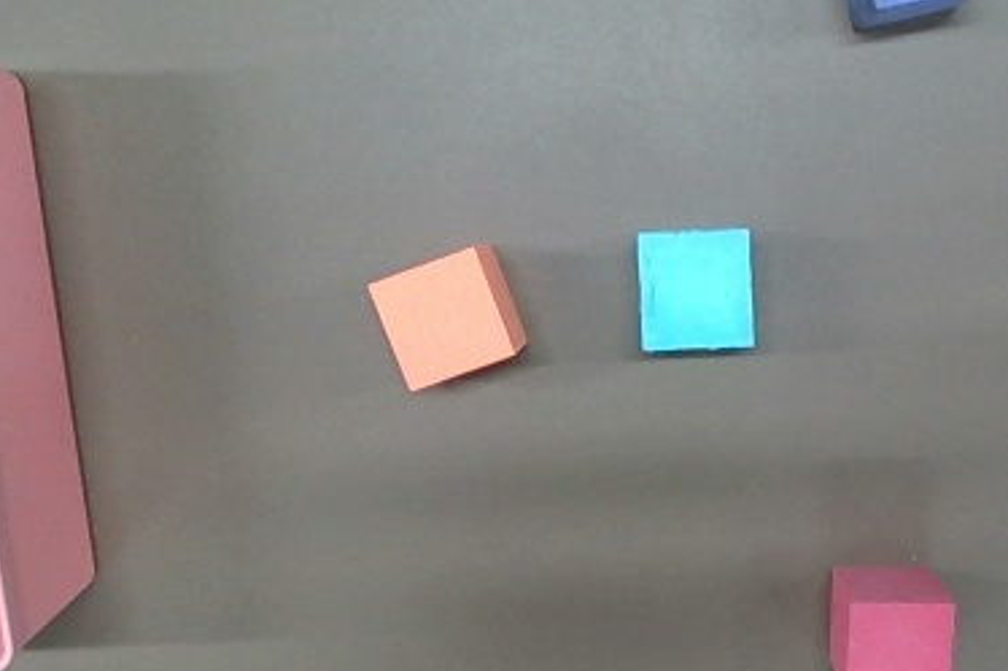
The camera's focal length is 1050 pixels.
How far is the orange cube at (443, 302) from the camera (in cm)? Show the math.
Actual size ≈ 6.0 cm
Opposite edges: (429, 262), (468, 370)
Size in the image = √((468 − 429)² + (370 − 262)²) = 115 px
Distance from the camera = focal length × actual size / size in the image = 1050 × 6.0 / 115 = 54.8 cm
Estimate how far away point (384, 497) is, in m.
0.62
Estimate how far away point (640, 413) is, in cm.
61.2
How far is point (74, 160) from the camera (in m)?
0.58
